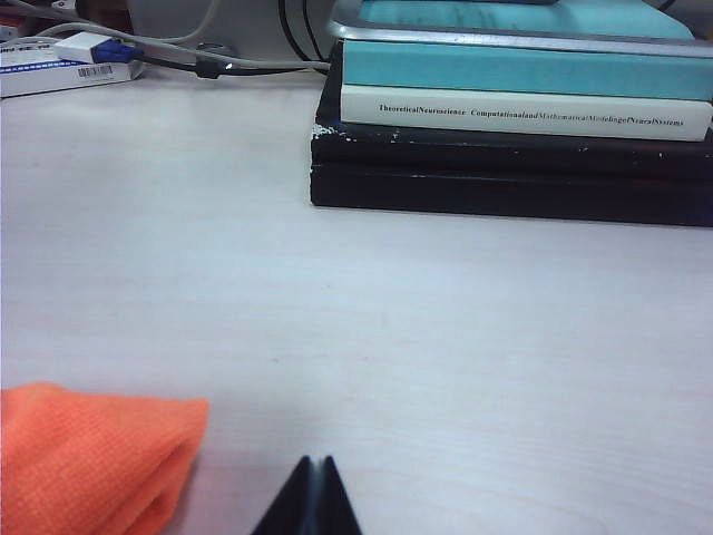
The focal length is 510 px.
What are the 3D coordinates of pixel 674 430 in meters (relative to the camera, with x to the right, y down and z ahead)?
(0.138, 0.073, 0.224)

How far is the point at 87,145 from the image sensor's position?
0.421m

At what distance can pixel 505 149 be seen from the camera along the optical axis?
34.0 cm

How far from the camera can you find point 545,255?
0.321 meters

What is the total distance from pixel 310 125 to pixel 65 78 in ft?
0.857

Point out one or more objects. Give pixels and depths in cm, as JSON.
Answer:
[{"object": "rag", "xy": [90, 457], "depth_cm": 16.1}]

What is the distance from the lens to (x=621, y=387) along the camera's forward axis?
242mm

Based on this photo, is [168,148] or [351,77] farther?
[168,148]

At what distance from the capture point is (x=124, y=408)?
0.183m

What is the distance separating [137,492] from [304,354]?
99mm

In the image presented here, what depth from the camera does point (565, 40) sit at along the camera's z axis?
0.338 meters

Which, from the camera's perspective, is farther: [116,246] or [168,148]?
[168,148]

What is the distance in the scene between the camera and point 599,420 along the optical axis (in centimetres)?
22.7

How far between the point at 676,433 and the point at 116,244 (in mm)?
319

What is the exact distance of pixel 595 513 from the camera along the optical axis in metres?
0.195

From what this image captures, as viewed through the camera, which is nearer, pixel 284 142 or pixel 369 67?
pixel 369 67

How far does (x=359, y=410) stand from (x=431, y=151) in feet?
0.622

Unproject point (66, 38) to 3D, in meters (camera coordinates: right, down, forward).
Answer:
(-0.306, -0.235, 0.523)
